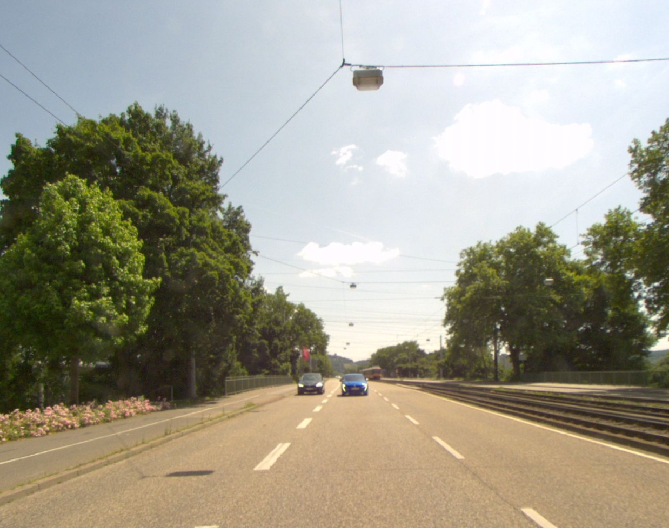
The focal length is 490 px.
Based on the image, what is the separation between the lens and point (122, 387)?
25.6 metres

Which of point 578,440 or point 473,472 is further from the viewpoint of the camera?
point 578,440

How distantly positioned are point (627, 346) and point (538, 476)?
6370cm

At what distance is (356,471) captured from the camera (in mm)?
8261

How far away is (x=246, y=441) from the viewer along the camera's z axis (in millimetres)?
11857

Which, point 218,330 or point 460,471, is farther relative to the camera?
point 218,330

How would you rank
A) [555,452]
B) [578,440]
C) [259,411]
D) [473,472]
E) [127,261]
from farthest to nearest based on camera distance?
[259,411] → [127,261] → [578,440] → [555,452] → [473,472]

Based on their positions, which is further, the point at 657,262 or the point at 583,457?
the point at 657,262

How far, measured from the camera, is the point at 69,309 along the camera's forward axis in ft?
51.5

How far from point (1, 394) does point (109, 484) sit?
86.7 feet

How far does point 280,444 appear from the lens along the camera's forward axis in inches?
434

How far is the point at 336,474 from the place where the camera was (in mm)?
7474

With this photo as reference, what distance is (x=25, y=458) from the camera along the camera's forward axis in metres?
9.42

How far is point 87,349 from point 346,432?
31.6 ft

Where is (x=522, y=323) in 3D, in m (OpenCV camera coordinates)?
(23.02, 7.24, 59.11)

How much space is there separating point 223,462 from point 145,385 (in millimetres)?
22504

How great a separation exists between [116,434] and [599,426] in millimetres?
14494

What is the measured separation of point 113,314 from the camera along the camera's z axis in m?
16.1

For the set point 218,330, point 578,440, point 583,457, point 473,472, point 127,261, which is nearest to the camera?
point 473,472

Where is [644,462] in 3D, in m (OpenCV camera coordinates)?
(5.48, 3.44, 7.90)

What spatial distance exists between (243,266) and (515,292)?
47387 millimetres

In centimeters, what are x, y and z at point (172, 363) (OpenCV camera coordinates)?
(-909, 558, 2745)

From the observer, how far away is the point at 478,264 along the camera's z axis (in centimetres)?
6989
